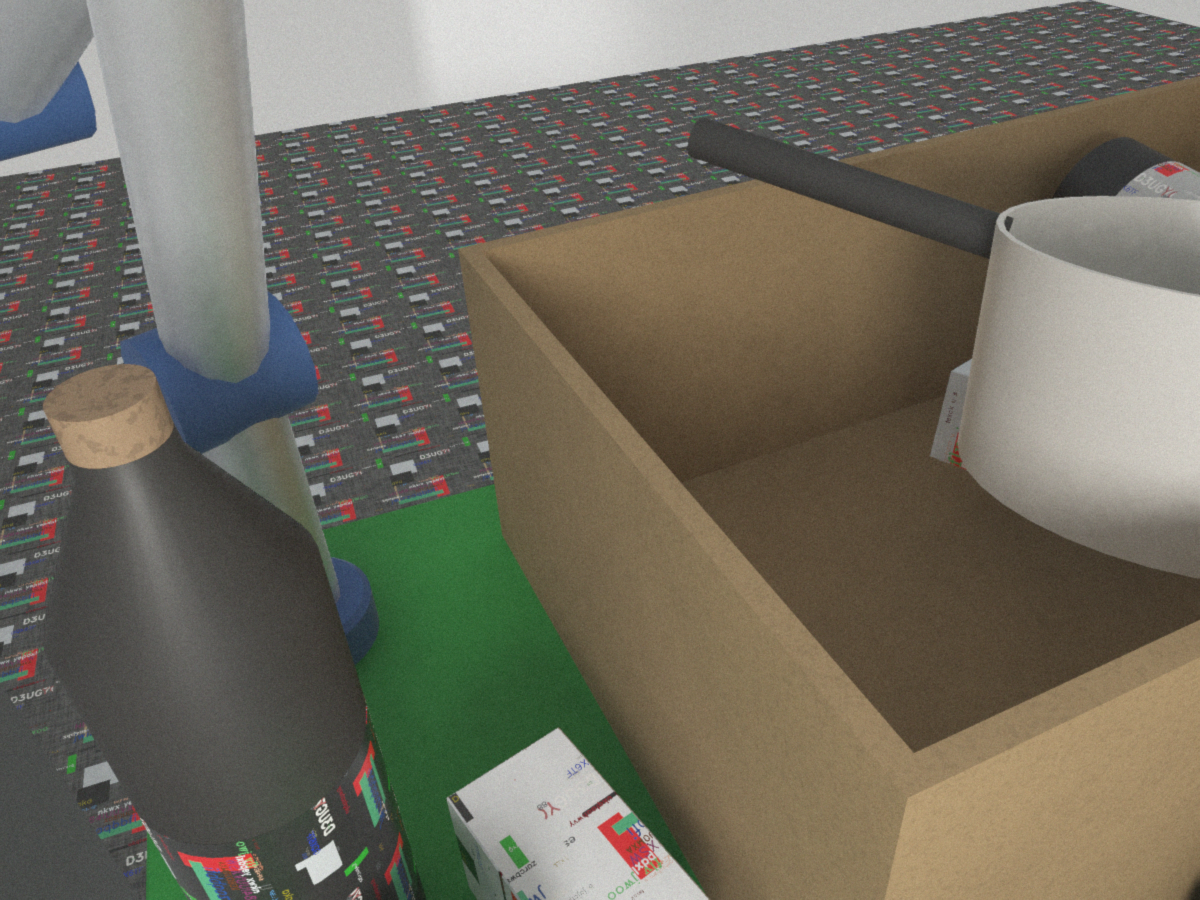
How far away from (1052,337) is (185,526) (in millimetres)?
340

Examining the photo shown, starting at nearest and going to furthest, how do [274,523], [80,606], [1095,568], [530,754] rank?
[80,606] < [274,523] < [530,754] < [1095,568]

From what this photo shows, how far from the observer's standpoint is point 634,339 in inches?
24.80

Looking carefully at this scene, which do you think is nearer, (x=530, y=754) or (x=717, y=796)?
(x=717, y=796)

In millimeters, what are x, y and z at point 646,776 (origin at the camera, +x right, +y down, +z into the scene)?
(24, 172, 506)

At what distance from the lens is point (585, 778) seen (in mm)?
434

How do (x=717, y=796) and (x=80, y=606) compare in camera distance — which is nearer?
(x=80, y=606)

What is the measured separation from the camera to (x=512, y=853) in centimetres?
40.7

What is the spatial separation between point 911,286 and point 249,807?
57.2 centimetres

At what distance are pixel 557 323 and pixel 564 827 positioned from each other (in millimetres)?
303

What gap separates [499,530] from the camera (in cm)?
69.1

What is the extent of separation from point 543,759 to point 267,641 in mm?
185

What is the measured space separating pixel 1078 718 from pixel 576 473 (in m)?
0.247

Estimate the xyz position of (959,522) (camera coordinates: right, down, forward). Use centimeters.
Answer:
(24.8, 5.0, 66.6)

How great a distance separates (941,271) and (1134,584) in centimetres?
25.6

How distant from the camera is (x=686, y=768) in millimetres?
436

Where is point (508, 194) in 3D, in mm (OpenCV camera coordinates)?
(-351, -981, 3702)

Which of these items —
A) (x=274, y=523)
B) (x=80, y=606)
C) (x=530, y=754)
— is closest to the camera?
(x=80, y=606)

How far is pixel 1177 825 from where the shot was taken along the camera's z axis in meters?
0.368

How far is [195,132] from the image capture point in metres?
0.356

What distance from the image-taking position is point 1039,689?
549mm

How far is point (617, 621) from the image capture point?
471 mm
